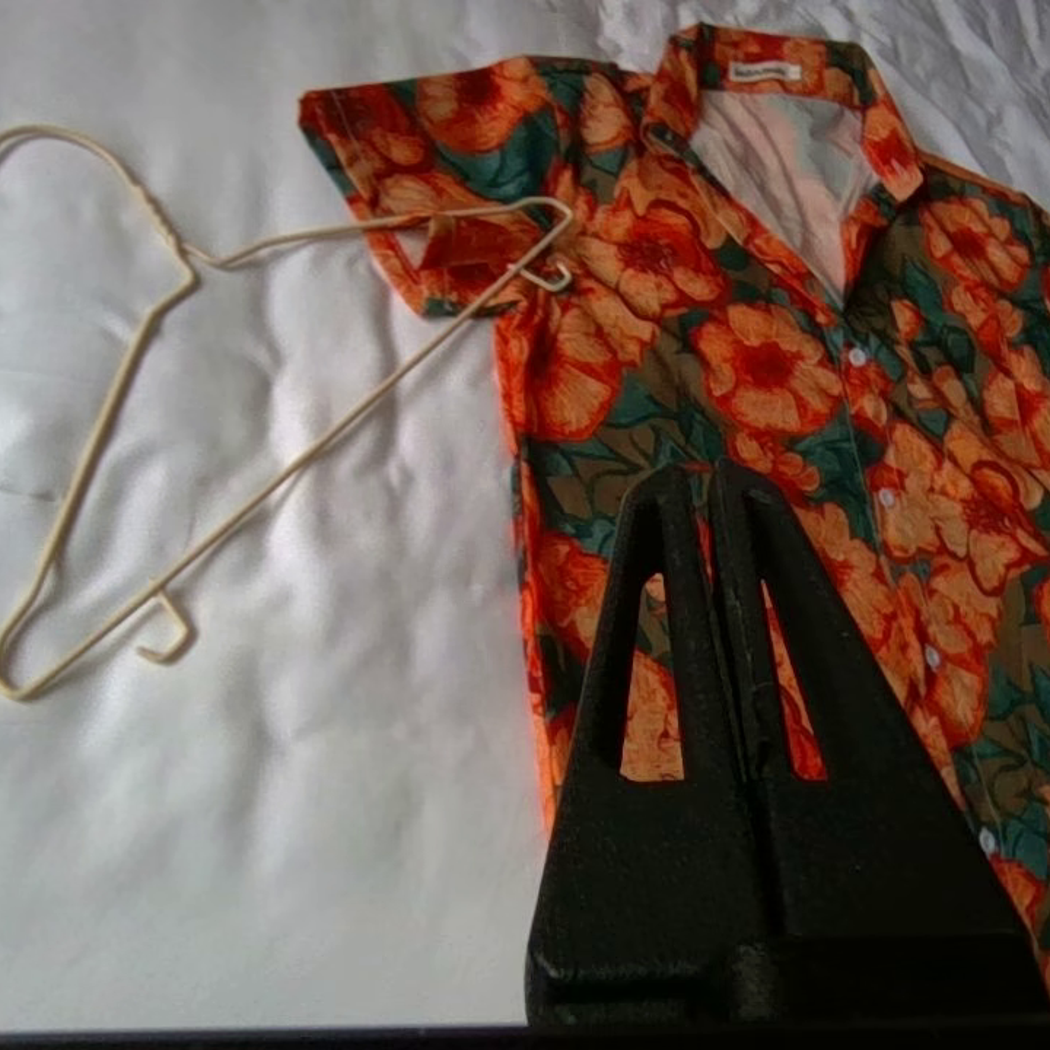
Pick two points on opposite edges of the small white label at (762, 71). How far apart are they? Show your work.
True span ≈ 5.9 cm
Edge pixels: (729, 72), (802, 70)
Span in pixels = √((802 − 729)² + (72 − 70)²) = 73 px
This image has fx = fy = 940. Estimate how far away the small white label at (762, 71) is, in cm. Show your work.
Depth = focal length × true span ÷ span in pixels = 940 × 5.9 ÷ 73 = 76.0 cm
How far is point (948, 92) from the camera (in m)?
0.856
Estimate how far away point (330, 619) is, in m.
0.424
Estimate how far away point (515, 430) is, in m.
0.499
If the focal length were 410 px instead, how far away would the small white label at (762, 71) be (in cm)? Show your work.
Depth = focal length × true span ÷ span in pixels = 410 × 5.9 ÷ 73 = 33.1 cm
